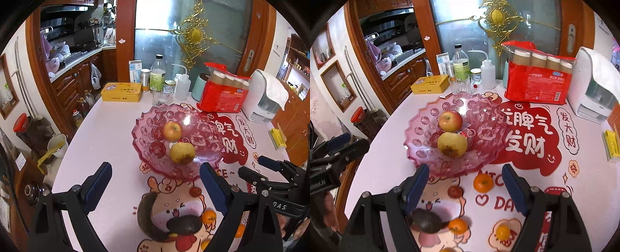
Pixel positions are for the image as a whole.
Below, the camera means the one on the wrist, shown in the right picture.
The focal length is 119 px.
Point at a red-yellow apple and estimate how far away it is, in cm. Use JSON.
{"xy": [450, 121], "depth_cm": 32.3}
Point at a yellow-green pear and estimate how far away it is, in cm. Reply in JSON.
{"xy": [452, 144], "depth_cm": 27.3}
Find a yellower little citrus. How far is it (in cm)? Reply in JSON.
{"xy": [502, 231], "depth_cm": 16.9}
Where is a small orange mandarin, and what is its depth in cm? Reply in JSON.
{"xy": [458, 226], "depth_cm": 18.5}
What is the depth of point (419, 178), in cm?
8.7
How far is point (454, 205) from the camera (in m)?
0.241
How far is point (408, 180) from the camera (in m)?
0.082
